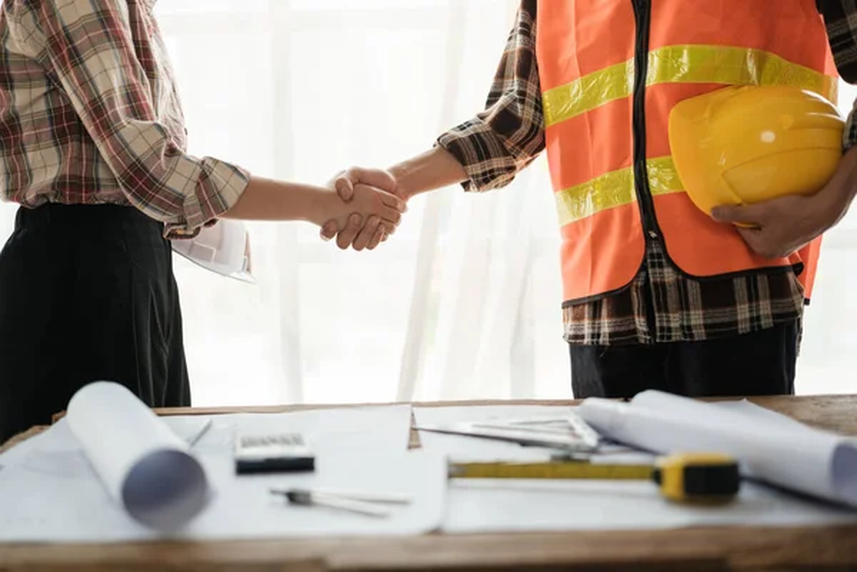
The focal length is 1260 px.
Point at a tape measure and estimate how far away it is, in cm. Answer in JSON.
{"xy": [663, 474], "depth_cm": 125.8}
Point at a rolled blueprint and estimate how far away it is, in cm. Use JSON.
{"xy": [137, 456], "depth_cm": 125.7}
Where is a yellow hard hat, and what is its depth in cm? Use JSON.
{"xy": [754, 143], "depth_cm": 184.7}
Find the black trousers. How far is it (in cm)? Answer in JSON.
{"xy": [690, 368], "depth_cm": 200.4}
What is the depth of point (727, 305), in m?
1.971
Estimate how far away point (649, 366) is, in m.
2.090
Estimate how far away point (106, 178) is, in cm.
211.2
